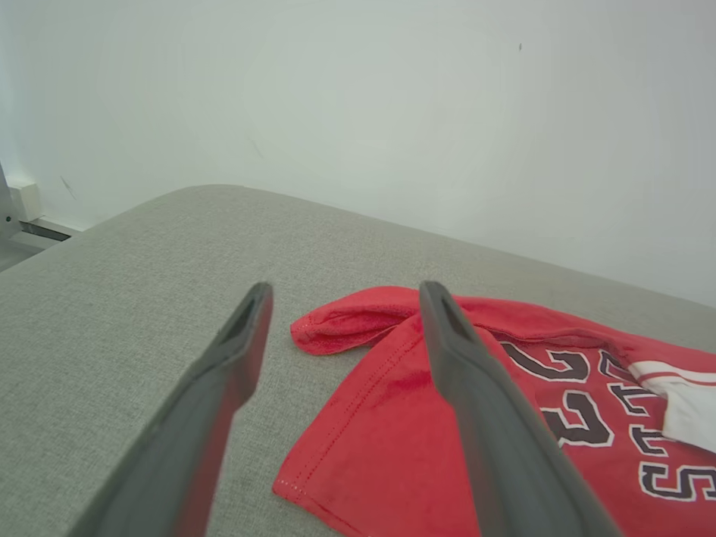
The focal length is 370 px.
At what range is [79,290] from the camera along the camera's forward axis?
0.29 metres

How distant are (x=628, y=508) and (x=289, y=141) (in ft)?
2.13

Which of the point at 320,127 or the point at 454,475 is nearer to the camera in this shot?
the point at 454,475

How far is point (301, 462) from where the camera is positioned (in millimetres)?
195

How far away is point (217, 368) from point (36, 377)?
9.09 inches

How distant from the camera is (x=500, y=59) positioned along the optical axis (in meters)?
0.54

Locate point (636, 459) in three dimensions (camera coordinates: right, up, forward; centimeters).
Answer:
(17.6, -12.1, 22.6)

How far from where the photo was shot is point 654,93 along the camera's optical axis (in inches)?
20.46

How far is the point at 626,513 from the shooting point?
199 mm

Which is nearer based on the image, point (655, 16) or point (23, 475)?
point (23, 475)

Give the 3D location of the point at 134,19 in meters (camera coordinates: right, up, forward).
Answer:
(-0.397, 0.445, 0.627)

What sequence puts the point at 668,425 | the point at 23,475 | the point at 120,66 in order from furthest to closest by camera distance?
the point at 120,66
the point at 668,425
the point at 23,475

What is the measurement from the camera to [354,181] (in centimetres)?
66.5

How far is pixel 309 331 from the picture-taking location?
25.3cm

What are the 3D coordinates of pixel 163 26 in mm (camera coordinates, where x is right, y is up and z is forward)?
(-340, 425, 622)

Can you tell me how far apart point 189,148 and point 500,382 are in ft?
2.53

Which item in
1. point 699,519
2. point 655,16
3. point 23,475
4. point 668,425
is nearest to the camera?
point 23,475

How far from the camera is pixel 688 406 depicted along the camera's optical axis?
25.2 cm

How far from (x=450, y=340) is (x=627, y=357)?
27.2 cm

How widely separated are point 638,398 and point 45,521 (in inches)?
14.68

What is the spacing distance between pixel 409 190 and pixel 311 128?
0.664 ft

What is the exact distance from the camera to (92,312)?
0.875 feet

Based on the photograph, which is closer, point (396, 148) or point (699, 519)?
point (699, 519)
